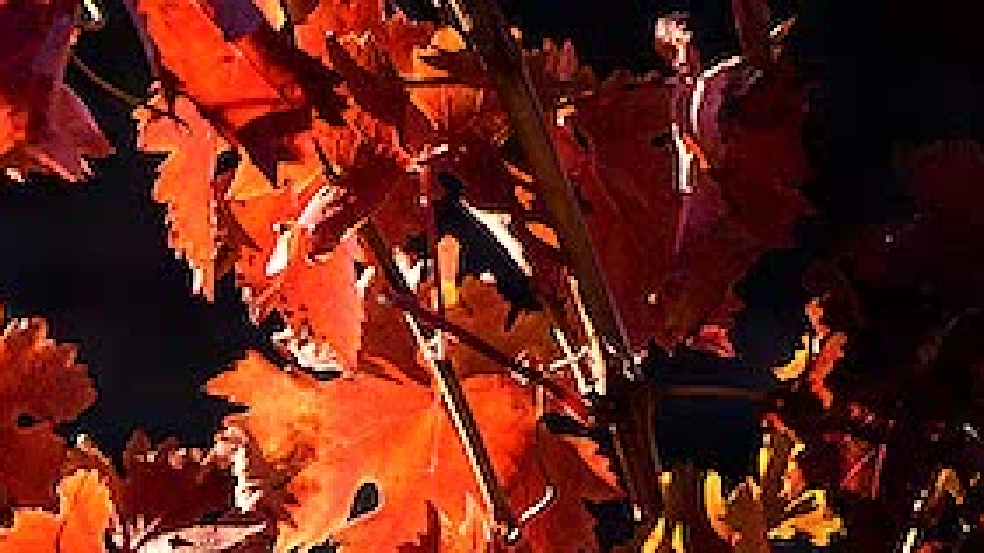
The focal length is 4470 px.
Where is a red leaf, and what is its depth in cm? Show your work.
Location: (407, 488)
Edges: (229, 439), (593, 540)
Apparent span = sqrt((593 - 229)^2 + (540 - 439)^2) = 378 px
Real span: about 10.9 cm
Depth = focal length * real span / apparent span = 4470 * 10.9 / 378 = 128.9 cm
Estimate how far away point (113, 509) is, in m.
1.225
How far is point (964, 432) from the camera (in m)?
1.184
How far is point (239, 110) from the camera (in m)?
1.115
